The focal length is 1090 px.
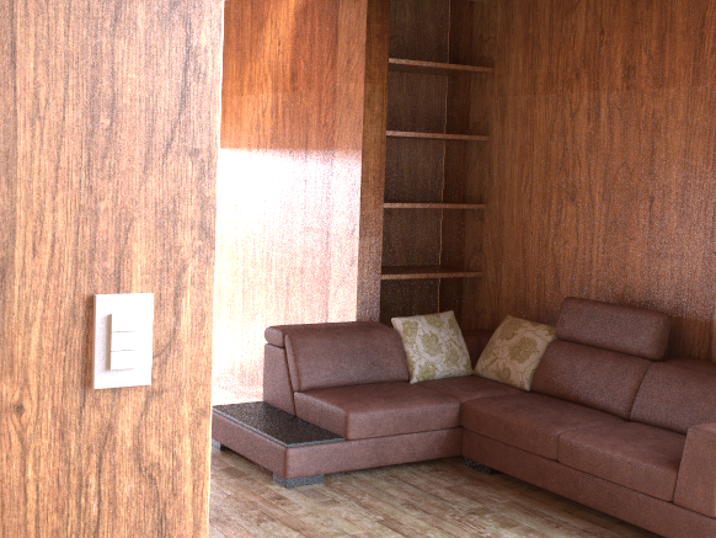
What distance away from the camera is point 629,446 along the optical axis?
4.25 m

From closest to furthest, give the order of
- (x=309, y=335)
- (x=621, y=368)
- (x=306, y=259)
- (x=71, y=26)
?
(x=71, y=26) → (x=621, y=368) → (x=309, y=335) → (x=306, y=259)

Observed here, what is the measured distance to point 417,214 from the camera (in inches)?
250

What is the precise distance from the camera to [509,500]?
455 centimetres

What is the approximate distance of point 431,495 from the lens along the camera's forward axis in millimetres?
4576

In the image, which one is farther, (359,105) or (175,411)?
(359,105)

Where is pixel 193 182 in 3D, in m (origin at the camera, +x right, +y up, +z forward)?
(-0.23, 0.12, 1.50)

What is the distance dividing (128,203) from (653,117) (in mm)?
4013

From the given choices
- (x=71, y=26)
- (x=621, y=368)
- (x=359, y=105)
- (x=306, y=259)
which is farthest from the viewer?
(x=306, y=259)

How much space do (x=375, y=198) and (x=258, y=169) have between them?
1.17 m

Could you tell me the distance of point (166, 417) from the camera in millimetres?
1516

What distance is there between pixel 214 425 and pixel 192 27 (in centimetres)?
385

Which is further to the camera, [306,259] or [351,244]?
[306,259]

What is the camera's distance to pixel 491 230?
19.9 feet

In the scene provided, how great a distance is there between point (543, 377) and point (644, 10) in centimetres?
178

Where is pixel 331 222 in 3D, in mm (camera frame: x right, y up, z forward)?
(-143, 253, 5880)

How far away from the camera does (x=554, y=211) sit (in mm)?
5629

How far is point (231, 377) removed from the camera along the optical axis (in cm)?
687

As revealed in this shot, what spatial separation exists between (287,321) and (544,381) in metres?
1.74

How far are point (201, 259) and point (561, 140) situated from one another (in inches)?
169

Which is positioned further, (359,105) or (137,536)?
(359,105)

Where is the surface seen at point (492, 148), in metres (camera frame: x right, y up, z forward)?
(0.75, 0.67, 6.03)

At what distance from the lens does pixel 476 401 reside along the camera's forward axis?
4982 millimetres
